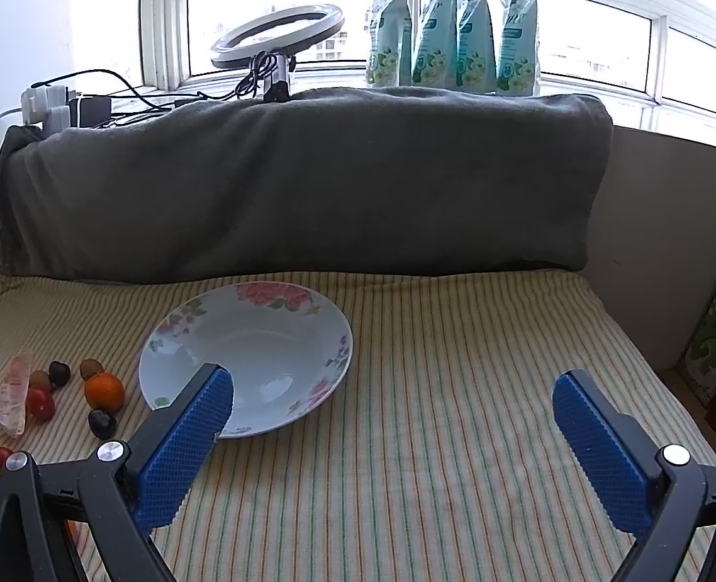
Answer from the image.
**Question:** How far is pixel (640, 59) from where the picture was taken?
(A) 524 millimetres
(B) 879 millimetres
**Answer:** B

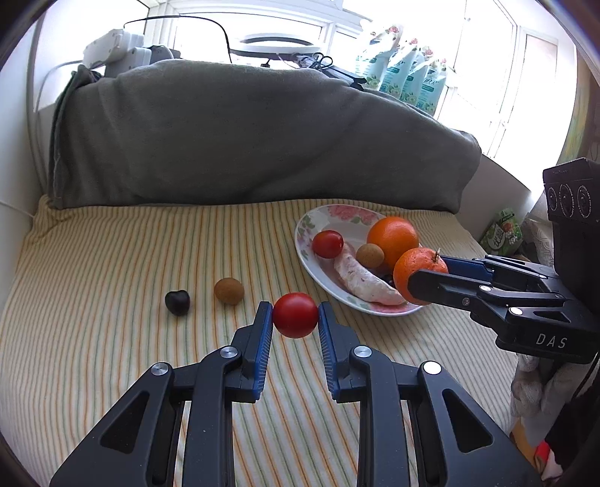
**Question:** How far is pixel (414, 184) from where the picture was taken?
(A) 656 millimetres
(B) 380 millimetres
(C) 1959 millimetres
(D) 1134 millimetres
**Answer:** B

